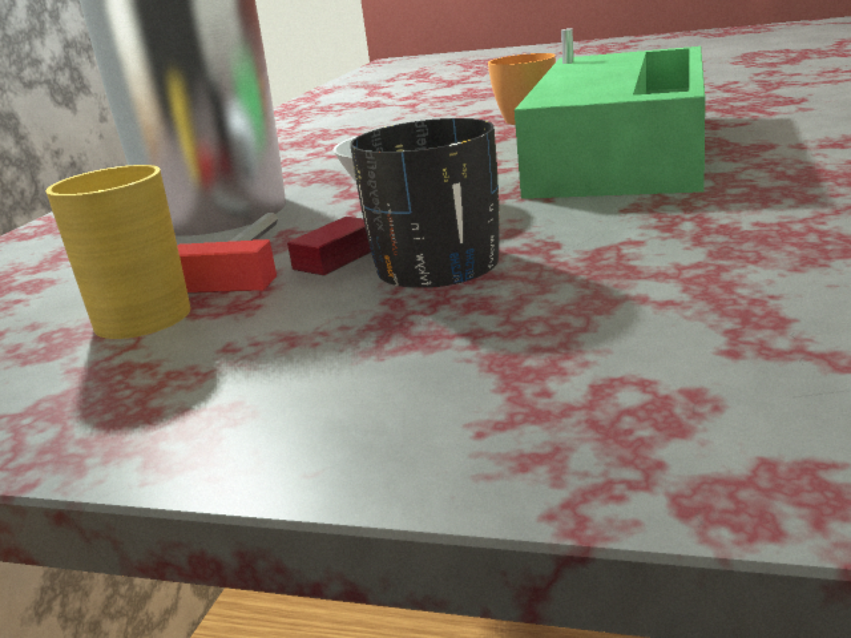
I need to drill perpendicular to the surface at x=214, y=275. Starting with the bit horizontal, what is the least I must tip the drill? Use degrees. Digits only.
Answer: 0
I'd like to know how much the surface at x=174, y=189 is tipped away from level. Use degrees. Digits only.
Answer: 87
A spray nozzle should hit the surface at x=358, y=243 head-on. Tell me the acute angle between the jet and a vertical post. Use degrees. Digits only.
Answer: 90
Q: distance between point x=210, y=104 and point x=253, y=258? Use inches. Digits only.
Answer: 5.4
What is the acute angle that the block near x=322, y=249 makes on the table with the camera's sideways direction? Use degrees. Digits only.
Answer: 51
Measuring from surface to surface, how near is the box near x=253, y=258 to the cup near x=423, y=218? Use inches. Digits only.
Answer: 2.1
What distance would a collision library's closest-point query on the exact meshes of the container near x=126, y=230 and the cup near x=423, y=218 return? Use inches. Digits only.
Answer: 3.6
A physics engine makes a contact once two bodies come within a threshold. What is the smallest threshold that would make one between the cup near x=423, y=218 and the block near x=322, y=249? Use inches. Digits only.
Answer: 0.6
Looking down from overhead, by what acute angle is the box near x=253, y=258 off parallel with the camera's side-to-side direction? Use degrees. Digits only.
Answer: 11
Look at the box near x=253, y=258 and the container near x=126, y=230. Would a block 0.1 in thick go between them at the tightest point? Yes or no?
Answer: yes
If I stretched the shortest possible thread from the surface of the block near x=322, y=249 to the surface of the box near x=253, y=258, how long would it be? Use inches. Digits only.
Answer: 0.4
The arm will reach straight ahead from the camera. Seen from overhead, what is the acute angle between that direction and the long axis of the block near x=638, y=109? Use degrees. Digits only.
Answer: 19
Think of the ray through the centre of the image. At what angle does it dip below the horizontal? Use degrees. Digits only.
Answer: 24
